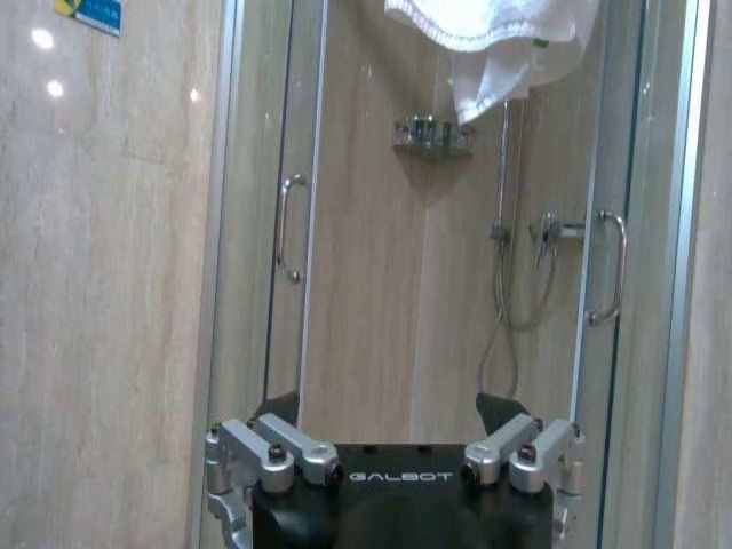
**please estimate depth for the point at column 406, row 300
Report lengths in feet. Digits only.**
4.9

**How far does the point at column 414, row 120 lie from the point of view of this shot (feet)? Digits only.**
4.7

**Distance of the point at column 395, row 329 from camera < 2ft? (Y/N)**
N

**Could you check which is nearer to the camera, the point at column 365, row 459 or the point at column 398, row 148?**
point at column 365, row 459

